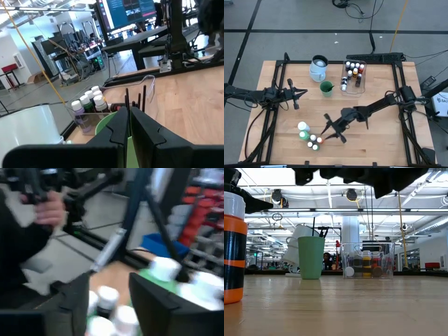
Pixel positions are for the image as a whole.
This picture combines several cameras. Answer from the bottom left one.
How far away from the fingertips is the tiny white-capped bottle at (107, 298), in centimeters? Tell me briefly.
10.8 centimetres away.
